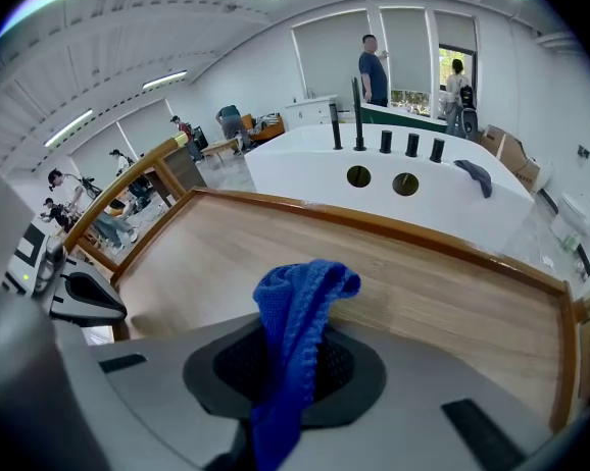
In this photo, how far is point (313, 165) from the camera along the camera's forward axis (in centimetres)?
72.2

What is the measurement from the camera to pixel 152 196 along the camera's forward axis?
3065mm

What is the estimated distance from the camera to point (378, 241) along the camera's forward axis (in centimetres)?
13.7

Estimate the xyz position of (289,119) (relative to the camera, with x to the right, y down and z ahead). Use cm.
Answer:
(-10.3, -252.5, 293.4)

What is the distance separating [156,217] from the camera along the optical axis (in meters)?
2.068

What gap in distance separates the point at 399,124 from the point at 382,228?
222.3cm

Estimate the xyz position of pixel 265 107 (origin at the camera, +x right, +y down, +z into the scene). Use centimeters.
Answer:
(-70.8, -326.4, 326.4)

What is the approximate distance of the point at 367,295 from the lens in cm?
11.0

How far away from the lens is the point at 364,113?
1632mm

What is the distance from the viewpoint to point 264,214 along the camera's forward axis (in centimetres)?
20.3

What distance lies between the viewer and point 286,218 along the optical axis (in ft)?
0.616

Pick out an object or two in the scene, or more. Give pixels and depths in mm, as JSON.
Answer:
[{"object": "cloth", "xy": [297, 311], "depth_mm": 76}]

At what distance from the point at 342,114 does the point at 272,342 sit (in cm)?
392.5

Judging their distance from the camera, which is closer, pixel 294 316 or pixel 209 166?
pixel 294 316

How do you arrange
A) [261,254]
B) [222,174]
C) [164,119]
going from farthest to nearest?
[164,119], [222,174], [261,254]

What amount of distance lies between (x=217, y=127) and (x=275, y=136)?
2395mm

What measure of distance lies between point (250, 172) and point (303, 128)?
0.647 metres

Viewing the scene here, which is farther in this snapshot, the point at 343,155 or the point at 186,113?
the point at 186,113
